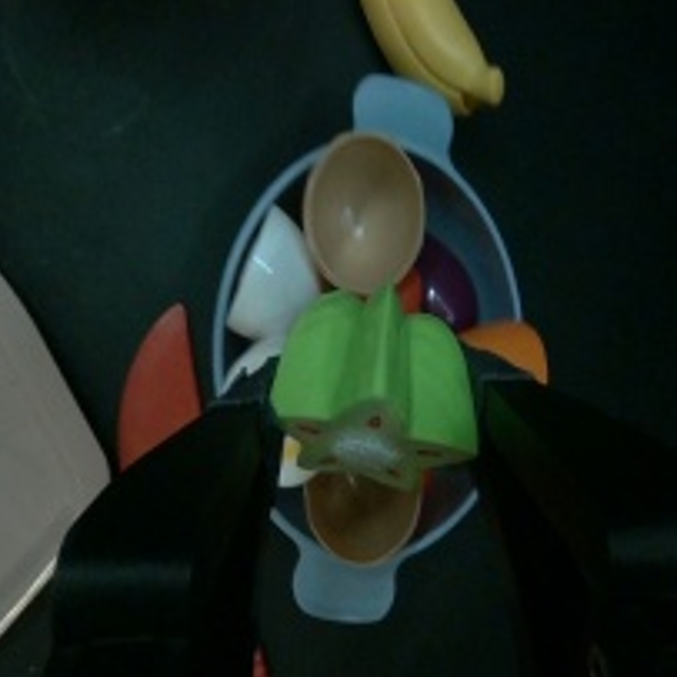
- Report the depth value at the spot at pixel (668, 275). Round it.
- 0.38 m
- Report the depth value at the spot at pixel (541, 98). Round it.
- 0.36 m
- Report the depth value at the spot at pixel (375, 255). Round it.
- 0.28 m
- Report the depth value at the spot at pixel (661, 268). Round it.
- 0.38 m
